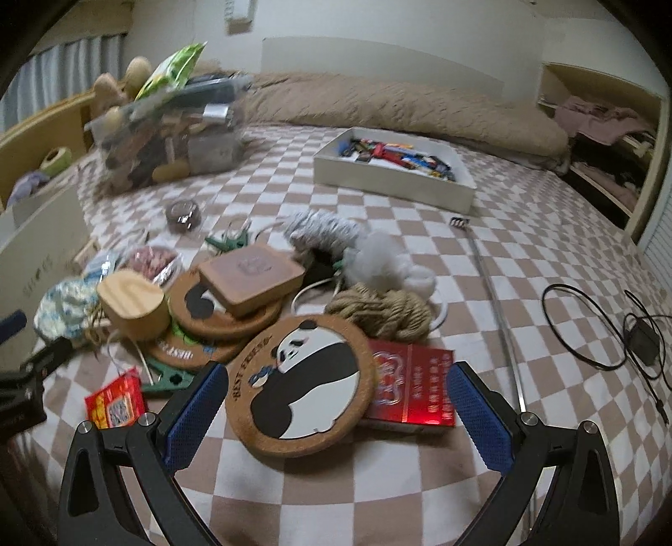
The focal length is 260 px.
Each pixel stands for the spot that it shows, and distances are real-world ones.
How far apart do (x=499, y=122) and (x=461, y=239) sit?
780 millimetres

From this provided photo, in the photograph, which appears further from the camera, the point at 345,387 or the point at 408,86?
the point at 408,86

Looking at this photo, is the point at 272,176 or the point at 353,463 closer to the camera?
the point at 353,463

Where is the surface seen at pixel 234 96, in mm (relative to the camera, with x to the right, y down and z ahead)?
(-202, -372, 370)

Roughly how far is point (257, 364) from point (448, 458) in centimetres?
13.6

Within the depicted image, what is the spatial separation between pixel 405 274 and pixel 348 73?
114.2 cm

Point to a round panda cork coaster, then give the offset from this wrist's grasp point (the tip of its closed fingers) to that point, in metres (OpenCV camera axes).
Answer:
(303, 378), offset (-0.021, 0.013, 0.007)

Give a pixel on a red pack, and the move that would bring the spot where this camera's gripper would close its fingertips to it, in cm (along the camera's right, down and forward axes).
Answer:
(412, 387), offset (4.3, 2.1, 1.3)

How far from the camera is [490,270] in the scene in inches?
10.59

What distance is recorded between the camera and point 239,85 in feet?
1.164

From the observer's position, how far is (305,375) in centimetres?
13.7

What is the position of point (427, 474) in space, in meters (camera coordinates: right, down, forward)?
(0.053, 0.110, 0.119)

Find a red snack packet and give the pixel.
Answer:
[116, 403]

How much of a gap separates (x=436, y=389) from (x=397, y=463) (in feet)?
0.166

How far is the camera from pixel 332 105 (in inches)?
28.47

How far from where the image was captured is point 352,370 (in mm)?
131

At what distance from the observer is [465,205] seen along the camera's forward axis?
36.2 centimetres

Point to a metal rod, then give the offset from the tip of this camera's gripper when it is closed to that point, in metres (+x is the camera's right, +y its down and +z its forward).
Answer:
(496, 303), offset (0.156, -0.023, 0.095)

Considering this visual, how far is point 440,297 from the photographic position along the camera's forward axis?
9.06 inches

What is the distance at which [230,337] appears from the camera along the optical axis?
0.168 m

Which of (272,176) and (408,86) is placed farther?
(408,86)
